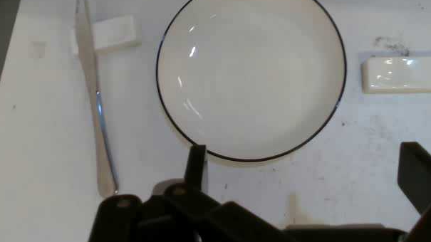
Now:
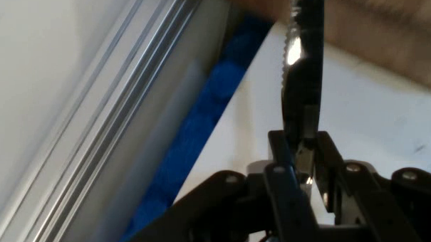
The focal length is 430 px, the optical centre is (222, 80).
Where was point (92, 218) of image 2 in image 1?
out of view
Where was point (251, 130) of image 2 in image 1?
[47, 14]
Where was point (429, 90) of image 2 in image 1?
out of view
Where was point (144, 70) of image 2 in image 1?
out of view
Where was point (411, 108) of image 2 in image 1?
out of view
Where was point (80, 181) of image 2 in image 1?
out of view
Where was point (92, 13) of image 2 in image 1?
out of view
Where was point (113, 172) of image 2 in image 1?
out of view
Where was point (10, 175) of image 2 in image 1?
out of view
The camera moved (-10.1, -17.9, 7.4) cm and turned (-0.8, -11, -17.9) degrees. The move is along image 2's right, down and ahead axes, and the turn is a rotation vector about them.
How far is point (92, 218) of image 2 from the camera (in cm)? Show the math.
Match in image 1: out of view, so can't triangulate
Depth ≈ 64.6 cm
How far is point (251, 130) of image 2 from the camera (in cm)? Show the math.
Match in image 1: (47, 14)
Lens distortion: small
Without the rotation = (47, 14) rotated by (0.8, 11, 17.9) degrees = (163, -24)
Shift in y = -24 - 130 = -154 px
Pixels from centre = -24 - 80 = -104 px
Depth = (focal length × move down - pixels from centre × move ahead) / shift = (430 × (-17.9) - (-104) × 7.4) / (-154) = (-7697 - (-769.6)) / (-154) = -6927.4 / (-154) = 45.0 cm
